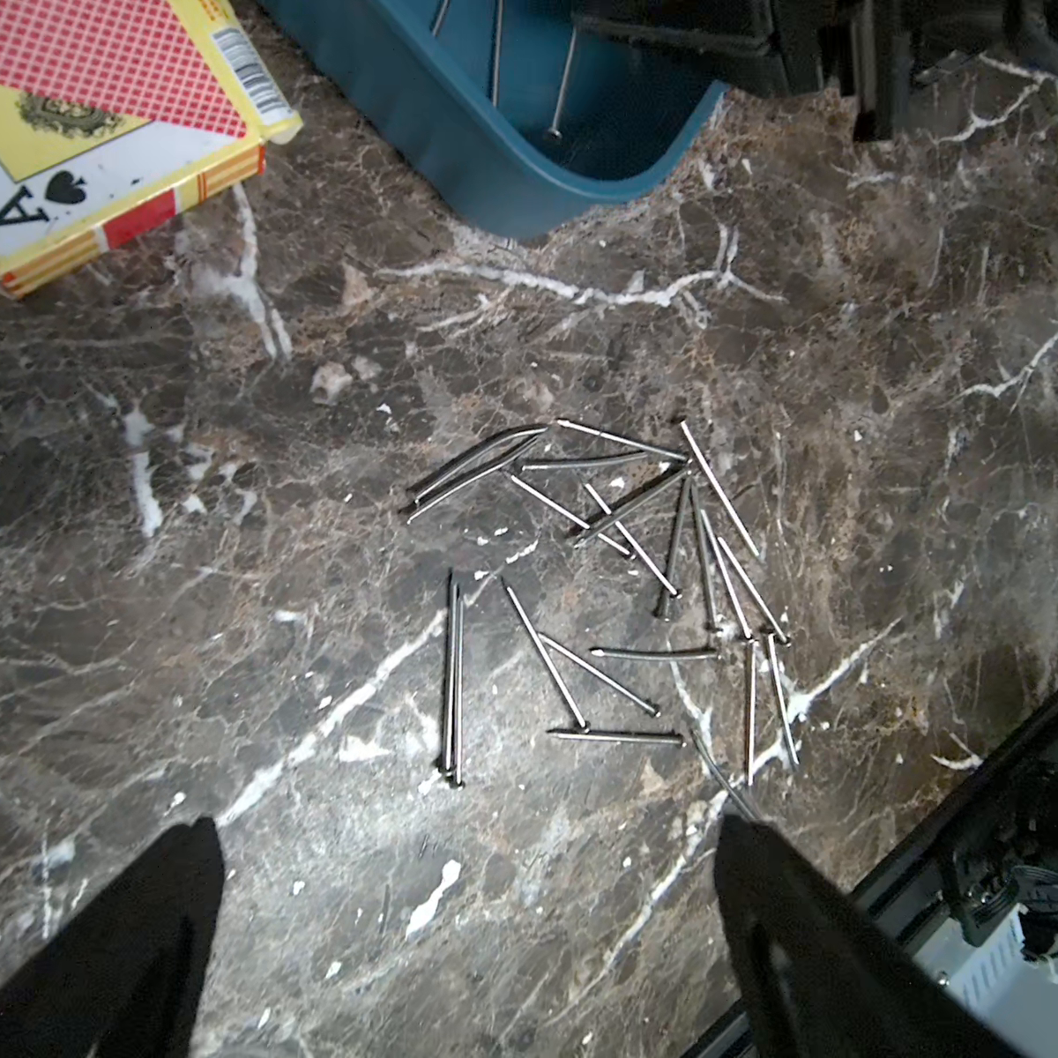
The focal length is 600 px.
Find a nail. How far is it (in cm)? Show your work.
Pixel: (706, 468)
Edges: (680, 421), (756, 557)
Apparent span = sqrt((756 - 680)**2 + (557 - 421)**2) = 156 px
Real span ~ 8.3 cm
Distance from the camera = focal length * real span / apparent span = 600 * 8.3 / 156 = 31.9 cm
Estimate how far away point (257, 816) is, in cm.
21.0
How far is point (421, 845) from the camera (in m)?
0.235
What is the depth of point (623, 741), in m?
0.273
